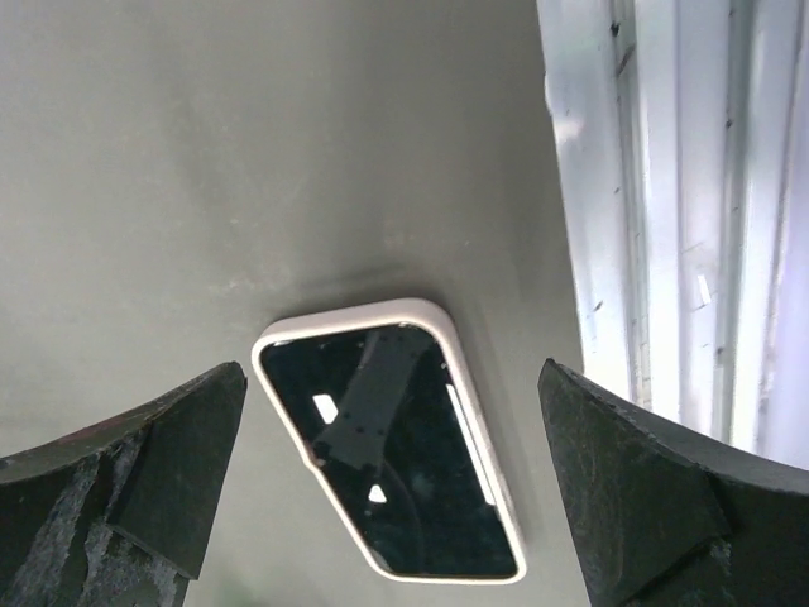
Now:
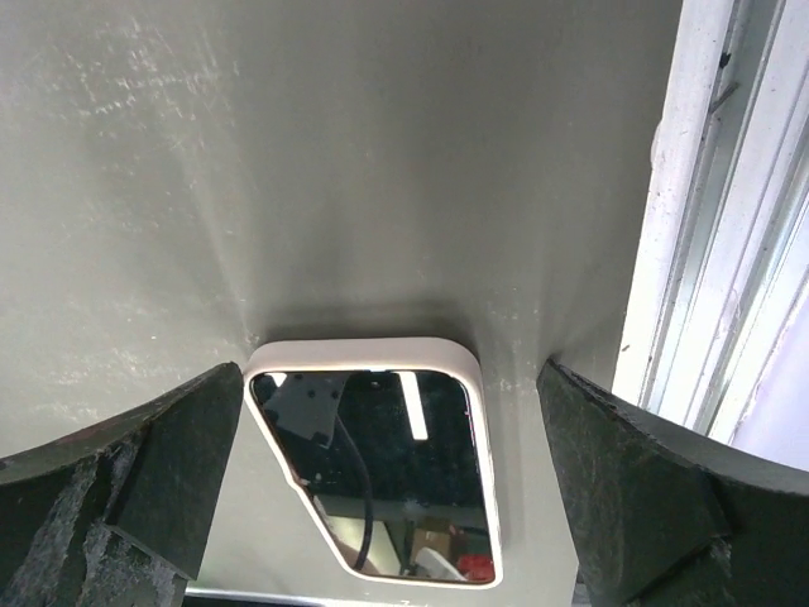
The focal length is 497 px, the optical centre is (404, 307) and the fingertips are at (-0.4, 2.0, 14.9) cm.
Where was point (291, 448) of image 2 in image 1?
[303, 423]
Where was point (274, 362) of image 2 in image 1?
[279, 334]
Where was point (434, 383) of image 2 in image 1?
[415, 342]
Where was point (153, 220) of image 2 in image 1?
[177, 220]
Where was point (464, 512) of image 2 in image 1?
[465, 485]
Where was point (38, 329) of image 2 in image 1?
[102, 332]
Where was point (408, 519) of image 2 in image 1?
[421, 500]
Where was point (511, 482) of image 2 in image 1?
[513, 453]
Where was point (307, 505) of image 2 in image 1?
[327, 491]
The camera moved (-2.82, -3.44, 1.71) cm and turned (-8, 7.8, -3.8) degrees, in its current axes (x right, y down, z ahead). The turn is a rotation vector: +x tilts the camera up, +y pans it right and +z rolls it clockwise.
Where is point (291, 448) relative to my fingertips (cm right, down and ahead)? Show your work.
Match in image 1: (303, 423)
Lens distortion: small
Without the rotation = (303, 423) rotated by (8, -7.8, 3.8) degrees = (228, 345)
Shift in y = 345 − 448 = -103 px
Pixels from centre = 345 − 307 = 38 px
Depth = (focal length × move down − pixels from centre × move ahead) / shift = (497 × (-3.44) − 38 × 1.71) / (-103) = (-1709.68 − 64.98) / (-103) = -1774.66 / (-103) = 17.2 cm
Right of the camera = (x − centre x) × depth / focal length = (291 − 404) × 17.2 / 497 = -3.9 cm
Down from the camera = (y − centre y) × depth / focal length = (448 − 307) × 17.2 / 497 = 4.9 cm
Offset = (right, down, depth) − fingertips = (-3.9, 4.9, 17.2) − (-0.4, 2.0, 14.9) = (-3.5, 2.9, 2.3) cm
Between the fingers? no
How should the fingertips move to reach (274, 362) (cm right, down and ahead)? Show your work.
Match in image 1: (279, 334)
Lens distortion: small
Without the rotation = (279, 334) rotated by (8, -7.8, 3.8) degrees = (204, 253)
Shift in y = 253 − 362 = -109 px
Pixels from centre = 253 − 307 = -54 px
Depth = (focal length × move down − pixels from centre × move ahead) / shift = (497 × (-3.44) − (-54) × 1.71) / (-109) = (-1709.68 − (-92.34)) / (-109) = -1617.34 / (-109) = 14.8 cm
Right of the camera = (x − centre x) × depth / focal length = (274 − 404) × 14.8 / 497 = -3.9 cm
Down from the camera = (y − centre y) × depth / focal length = (362 − 307) × 14.8 / 497 = 1.6 cm
Offset = (right, down, depth) − fingertips = (-3.9, 1.6, 14.8) − (-0.4, 2.0, 14.9) = (-3.5, -0.4, -0.1) cm
Between the fingers? maybe
